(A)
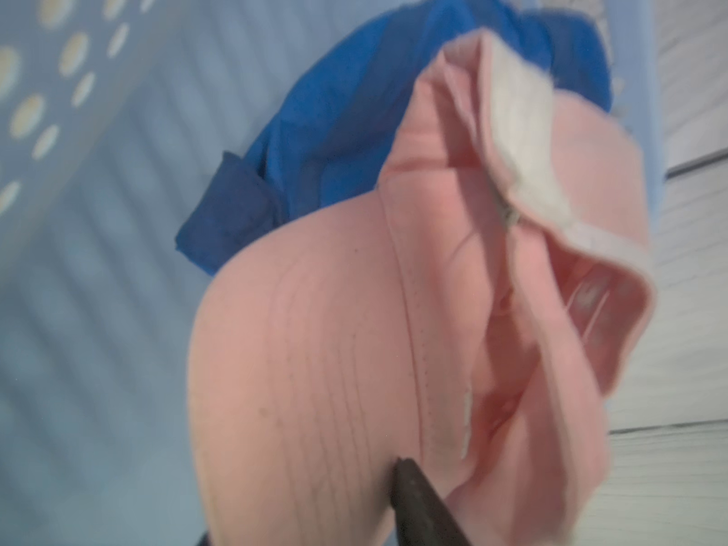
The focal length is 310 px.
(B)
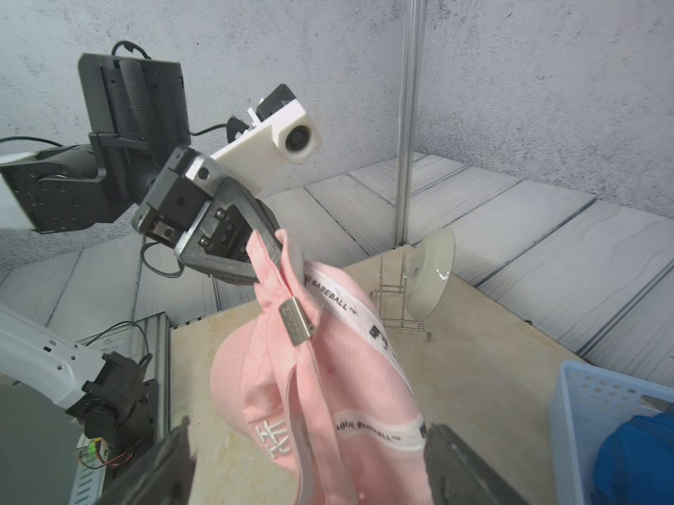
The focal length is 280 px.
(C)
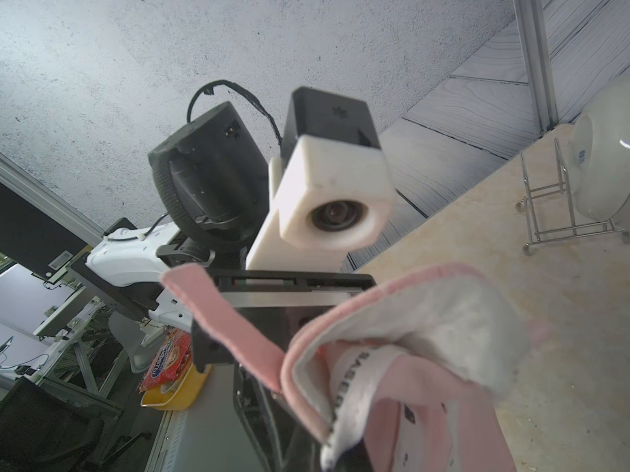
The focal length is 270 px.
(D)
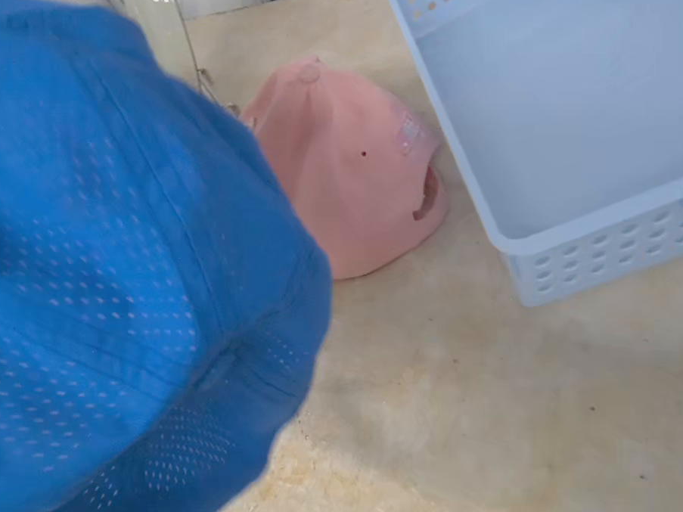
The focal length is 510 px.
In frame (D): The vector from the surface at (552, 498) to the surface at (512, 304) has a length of 108 mm.
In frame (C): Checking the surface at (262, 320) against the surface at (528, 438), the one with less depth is the surface at (262, 320).
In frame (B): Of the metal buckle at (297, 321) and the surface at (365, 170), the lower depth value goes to the metal buckle at (297, 321).
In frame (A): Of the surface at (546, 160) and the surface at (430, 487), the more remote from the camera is the surface at (546, 160).
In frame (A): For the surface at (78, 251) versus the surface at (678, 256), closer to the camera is the surface at (78, 251).
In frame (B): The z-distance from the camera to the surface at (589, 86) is 459 mm.
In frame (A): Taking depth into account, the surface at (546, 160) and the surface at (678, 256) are 166 mm apart.
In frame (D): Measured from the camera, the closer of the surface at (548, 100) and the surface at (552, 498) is the surface at (552, 498).
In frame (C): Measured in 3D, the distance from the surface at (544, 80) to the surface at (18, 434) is 2966 mm.
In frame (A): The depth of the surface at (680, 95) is 180 mm.
